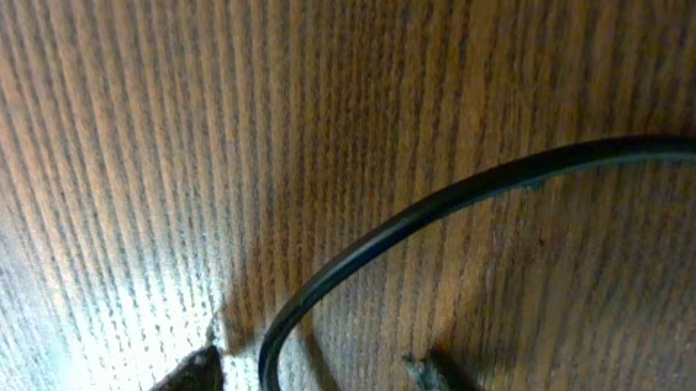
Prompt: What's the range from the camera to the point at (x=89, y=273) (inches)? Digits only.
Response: 3.7

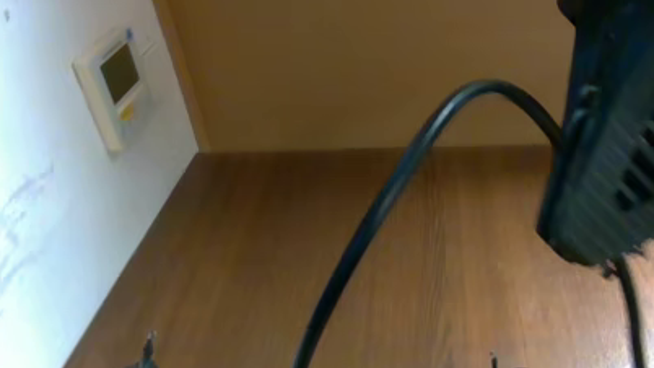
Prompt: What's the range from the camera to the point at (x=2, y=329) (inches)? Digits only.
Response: 19.8

